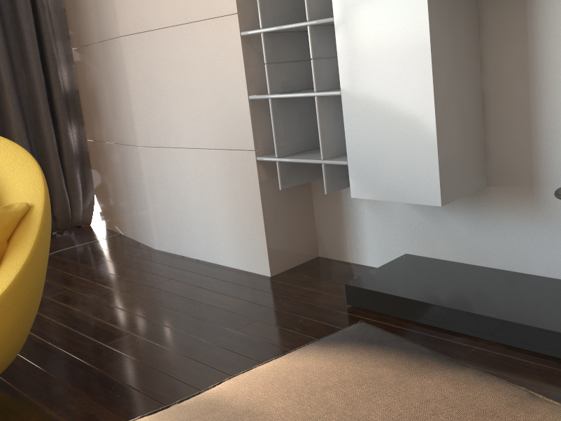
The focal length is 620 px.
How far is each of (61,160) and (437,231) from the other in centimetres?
312

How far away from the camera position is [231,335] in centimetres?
273

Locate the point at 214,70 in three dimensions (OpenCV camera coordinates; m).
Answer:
(-0.35, -0.75, 3.33)

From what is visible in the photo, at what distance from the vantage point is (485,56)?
2552 millimetres

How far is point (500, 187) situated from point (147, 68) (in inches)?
88.4

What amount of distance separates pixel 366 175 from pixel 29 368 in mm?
1625

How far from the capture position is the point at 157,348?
2708mm

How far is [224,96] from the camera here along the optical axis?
10.9ft

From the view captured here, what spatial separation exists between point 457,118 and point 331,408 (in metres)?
1.59

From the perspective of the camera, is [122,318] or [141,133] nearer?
[122,318]

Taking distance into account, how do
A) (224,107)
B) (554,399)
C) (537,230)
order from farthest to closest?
(224,107) > (537,230) > (554,399)

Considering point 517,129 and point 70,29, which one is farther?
point 70,29

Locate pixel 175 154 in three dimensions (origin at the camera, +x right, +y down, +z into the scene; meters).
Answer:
(-0.63, -0.34, 3.79)

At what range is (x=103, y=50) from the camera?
4229mm

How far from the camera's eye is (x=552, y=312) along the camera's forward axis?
225 cm

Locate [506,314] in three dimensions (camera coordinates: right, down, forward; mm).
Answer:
(860, 398, 2296)

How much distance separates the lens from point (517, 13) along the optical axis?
7.89 ft

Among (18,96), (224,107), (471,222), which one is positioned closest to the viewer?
(471,222)

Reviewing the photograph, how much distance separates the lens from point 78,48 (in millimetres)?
4667

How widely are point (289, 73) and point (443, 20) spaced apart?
973mm

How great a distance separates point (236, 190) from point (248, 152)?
259mm

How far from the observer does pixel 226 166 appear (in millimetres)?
3448
